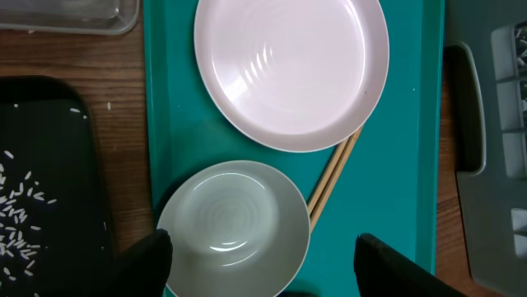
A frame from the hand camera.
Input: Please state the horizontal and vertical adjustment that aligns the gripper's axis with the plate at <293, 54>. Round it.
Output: Aligning the claw with the plate at <293, 54> in the gripper frame takes 0.03 metres to the right and 0.04 metres up.
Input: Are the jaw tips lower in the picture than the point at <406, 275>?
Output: No.
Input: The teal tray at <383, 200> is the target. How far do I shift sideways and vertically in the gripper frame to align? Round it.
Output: Shift 0.13 metres to the right and 0.11 metres down.
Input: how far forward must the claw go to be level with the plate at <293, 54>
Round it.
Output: The plate at <293, 54> is 0.19 metres ahead.
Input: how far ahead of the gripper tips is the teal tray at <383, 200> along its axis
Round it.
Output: Something like 0.17 metres.
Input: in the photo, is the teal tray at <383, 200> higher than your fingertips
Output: Yes.
